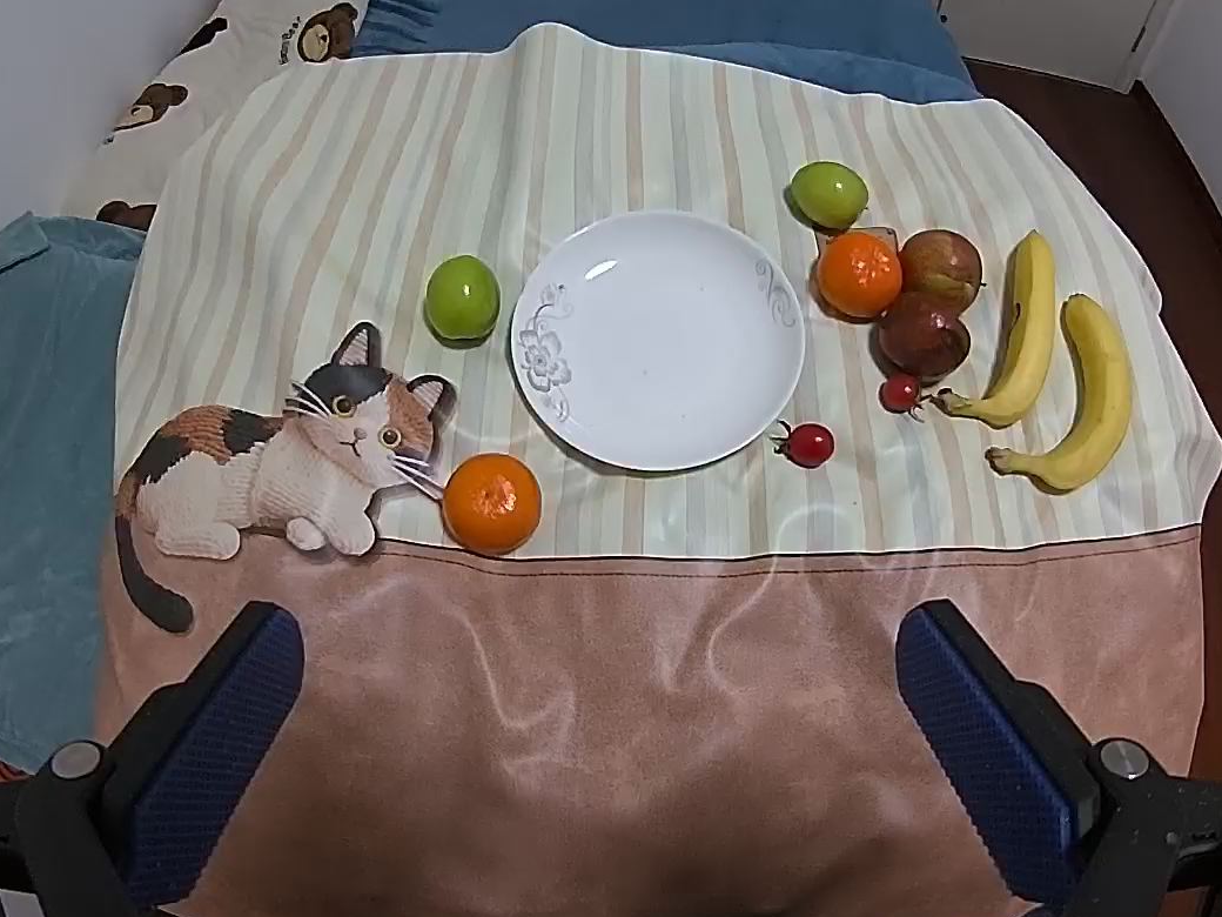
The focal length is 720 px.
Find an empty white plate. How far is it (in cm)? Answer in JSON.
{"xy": [659, 343], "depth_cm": 48.4}
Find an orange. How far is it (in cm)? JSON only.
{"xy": [491, 502], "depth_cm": 39.9}
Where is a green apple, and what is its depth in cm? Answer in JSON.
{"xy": [462, 299], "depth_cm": 45.3}
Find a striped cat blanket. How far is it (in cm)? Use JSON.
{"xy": [407, 149], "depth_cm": 53.6}
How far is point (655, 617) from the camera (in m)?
0.39
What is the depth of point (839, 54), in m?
0.61
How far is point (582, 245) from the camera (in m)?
0.50
